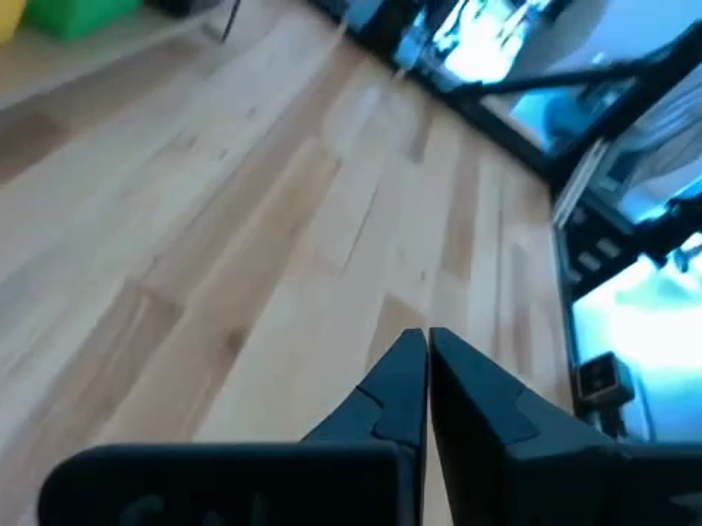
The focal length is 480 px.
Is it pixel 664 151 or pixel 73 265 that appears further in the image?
pixel 664 151

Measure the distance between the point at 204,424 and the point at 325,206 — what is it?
0.234m

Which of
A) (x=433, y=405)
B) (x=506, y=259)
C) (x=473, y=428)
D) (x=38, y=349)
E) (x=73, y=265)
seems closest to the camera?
(x=473, y=428)

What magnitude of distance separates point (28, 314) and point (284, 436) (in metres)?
0.159

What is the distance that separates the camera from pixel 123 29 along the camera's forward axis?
0.380 meters

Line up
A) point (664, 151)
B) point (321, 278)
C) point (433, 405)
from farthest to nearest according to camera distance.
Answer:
point (664, 151)
point (321, 278)
point (433, 405)

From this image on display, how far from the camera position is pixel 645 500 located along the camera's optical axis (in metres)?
0.035

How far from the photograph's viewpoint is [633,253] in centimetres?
84.6

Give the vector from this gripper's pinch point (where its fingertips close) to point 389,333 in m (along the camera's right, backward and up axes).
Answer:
(0.016, -0.287, -0.039)

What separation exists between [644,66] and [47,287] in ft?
2.502

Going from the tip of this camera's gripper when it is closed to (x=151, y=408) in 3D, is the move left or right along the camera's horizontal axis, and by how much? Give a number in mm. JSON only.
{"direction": "left", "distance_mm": 128}

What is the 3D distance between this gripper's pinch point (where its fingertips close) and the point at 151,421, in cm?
21.2

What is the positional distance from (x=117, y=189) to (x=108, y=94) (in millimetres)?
103

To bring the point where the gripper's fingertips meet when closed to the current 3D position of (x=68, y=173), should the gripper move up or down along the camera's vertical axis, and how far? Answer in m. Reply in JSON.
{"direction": "up", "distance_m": 0.081}

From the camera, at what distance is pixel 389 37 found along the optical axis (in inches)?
28.26

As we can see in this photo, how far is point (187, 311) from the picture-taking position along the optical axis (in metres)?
0.315

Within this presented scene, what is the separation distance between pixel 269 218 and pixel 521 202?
43.4cm

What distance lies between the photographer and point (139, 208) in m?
0.345

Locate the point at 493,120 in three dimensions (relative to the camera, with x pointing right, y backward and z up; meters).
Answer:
(0.235, -0.766, 0.234)

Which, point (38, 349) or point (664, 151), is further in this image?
point (664, 151)

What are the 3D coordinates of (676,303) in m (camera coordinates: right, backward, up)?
(2.334, -3.221, -0.288)

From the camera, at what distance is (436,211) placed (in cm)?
55.0

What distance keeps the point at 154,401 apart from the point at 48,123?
8.55 inches

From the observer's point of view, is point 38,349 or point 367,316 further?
point 367,316

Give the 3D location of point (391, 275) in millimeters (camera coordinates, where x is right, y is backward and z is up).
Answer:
(38, -441, -12)

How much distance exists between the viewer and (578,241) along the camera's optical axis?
848 millimetres

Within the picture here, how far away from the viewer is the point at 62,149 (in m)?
0.340
